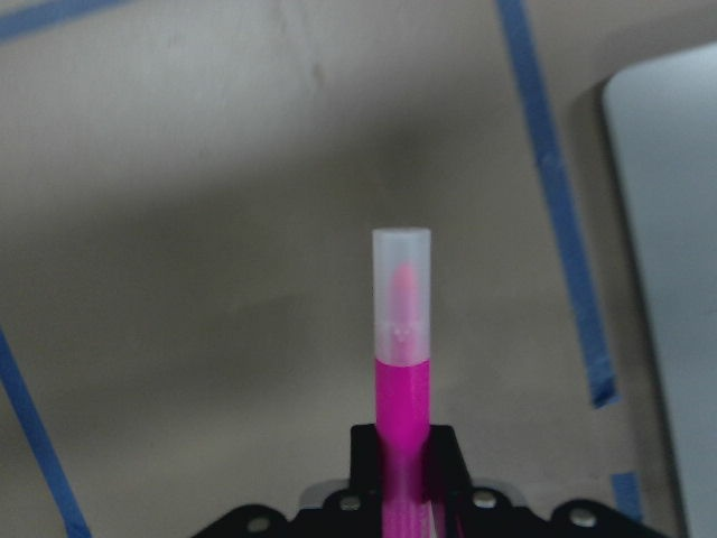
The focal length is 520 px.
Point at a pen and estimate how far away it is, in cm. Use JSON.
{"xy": [401, 249], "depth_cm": 13.2}
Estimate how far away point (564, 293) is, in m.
0.19
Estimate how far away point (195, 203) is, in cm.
19.7
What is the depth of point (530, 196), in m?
0.18
